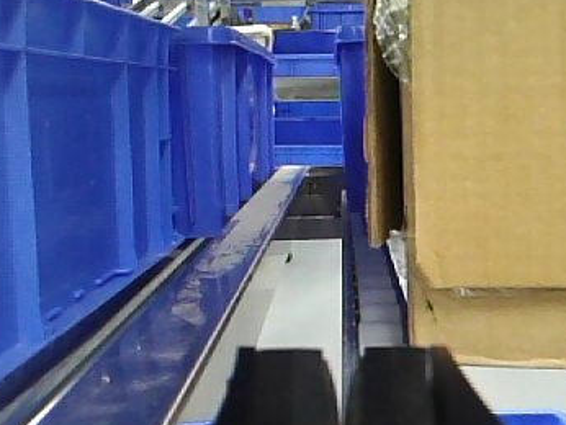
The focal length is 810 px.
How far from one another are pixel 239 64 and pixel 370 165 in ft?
1.297

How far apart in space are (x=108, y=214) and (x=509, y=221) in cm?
24.6

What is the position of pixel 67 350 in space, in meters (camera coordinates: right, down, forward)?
(-0.099, 0.064, 0.389)

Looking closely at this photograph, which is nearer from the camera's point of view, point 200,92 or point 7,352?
point 7,352

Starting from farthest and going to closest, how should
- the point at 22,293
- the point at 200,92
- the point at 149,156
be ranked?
the point at 200,92, the point at 149,156, the point at 22,293

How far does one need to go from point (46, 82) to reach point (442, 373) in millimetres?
313

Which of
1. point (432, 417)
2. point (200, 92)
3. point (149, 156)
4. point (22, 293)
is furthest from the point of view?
point (200, 92)

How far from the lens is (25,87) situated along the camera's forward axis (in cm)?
34.5

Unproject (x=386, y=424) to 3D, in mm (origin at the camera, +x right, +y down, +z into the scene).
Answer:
(12, 24, 92)

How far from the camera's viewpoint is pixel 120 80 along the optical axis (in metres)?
0.478

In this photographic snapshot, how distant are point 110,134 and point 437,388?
0.394m

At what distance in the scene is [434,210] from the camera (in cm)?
31.8

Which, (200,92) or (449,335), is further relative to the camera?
(200,92)

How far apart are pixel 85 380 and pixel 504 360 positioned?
0.169 metres

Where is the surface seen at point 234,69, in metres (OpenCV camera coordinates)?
(-0.040, -0.120, 0.678)

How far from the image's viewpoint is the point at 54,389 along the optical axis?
334 mm

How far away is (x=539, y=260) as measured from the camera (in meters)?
0.315

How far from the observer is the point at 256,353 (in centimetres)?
10.9

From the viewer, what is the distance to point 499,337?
0.329 m

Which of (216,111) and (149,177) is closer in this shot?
(149,177)

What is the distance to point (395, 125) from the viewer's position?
0.351 m

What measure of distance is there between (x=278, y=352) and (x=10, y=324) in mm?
257

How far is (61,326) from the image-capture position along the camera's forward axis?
0.374 meters
